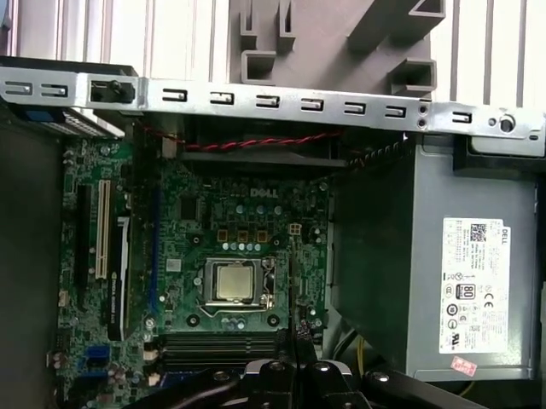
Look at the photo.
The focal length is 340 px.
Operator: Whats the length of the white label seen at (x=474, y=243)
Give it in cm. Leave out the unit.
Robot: 8
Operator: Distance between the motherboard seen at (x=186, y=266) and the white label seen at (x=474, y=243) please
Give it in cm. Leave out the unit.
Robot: 23
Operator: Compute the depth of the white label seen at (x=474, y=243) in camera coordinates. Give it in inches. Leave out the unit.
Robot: 8
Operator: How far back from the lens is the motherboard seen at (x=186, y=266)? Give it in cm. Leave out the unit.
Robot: 31
